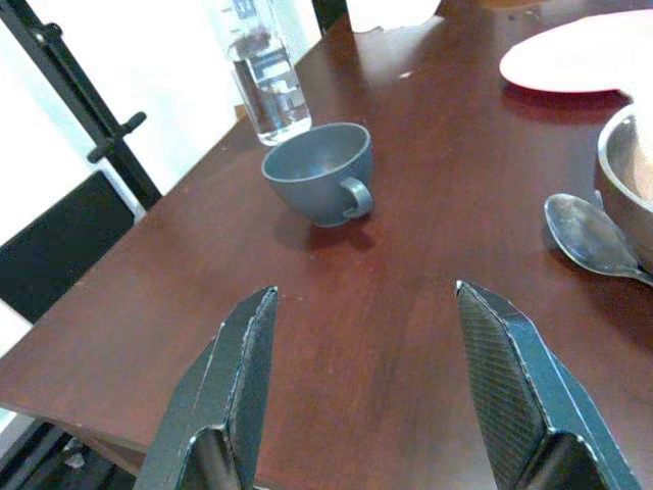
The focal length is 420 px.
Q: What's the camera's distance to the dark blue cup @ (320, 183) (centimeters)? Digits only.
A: 31.6
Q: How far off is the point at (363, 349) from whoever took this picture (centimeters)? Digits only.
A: 26.0
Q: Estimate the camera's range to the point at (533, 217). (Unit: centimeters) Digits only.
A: 30.2
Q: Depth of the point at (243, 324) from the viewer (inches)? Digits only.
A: 3.5
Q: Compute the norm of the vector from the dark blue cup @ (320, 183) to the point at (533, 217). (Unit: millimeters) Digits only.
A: 158
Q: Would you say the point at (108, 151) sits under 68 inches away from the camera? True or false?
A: True.
